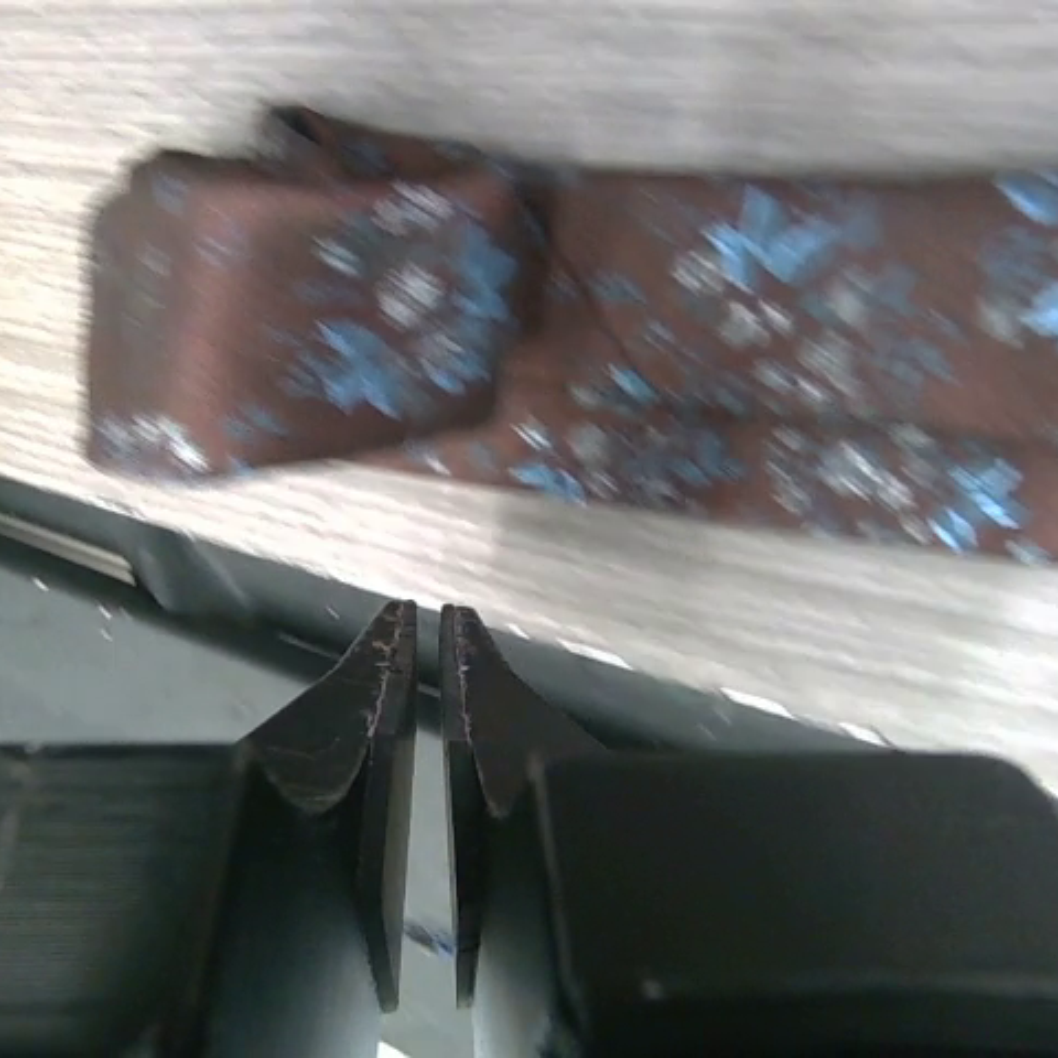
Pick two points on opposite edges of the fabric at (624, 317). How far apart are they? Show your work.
Real size ≈ 5.0 cm
Endpoints: (611, 502), (635, 174)
Size in pixels = sqrt((635 - 611)^2 + (502 - 174)^2) = 329 px
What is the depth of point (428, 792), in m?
0.19
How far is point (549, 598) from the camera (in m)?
0.16
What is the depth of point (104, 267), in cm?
10.8
